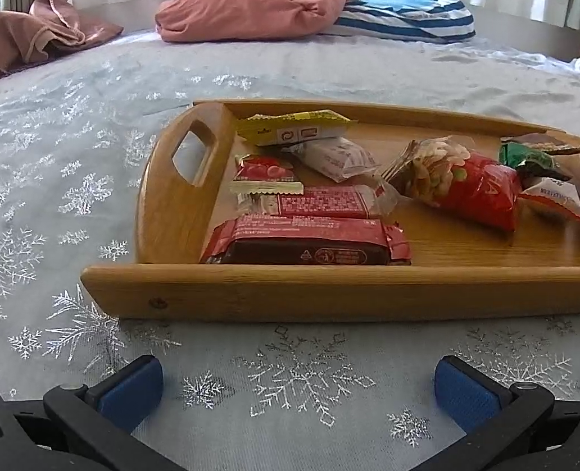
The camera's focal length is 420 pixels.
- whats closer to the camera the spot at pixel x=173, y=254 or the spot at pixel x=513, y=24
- the spot at pixel x=173, y=254
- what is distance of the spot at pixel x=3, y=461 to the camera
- 53 millimetres
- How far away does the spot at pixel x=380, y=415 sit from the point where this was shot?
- 126 millimetres
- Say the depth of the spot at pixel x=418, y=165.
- 215 millimetres
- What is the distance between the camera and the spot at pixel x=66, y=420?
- 72 millimetres
